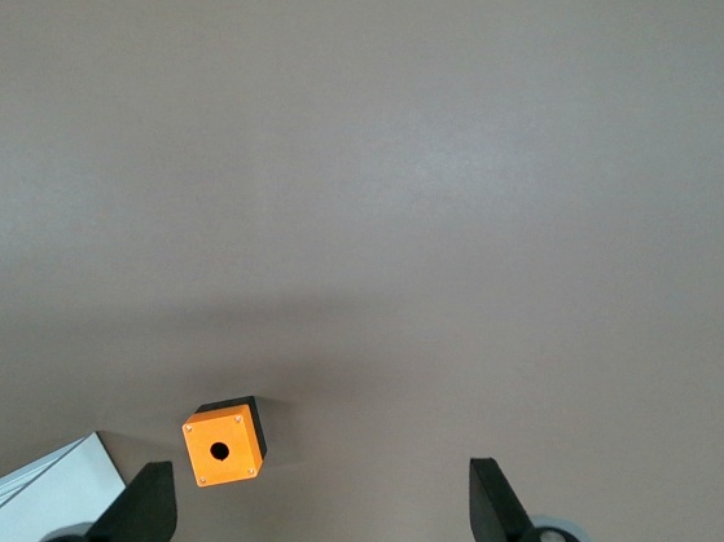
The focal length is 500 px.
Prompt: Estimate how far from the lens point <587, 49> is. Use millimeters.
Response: 566

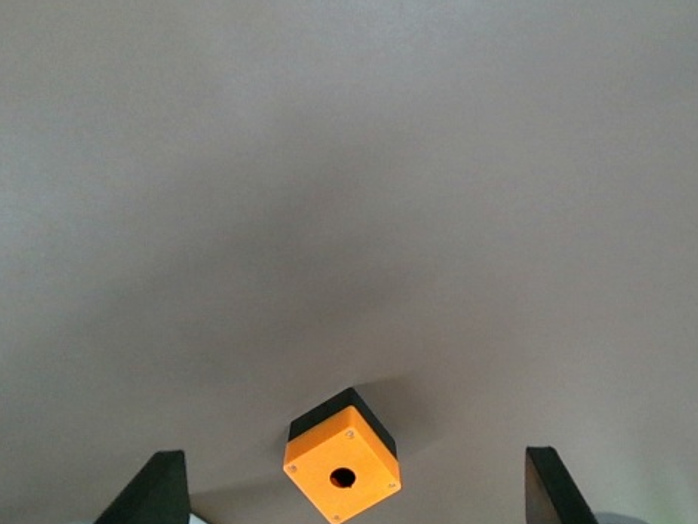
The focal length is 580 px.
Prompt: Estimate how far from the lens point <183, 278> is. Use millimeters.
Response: 492

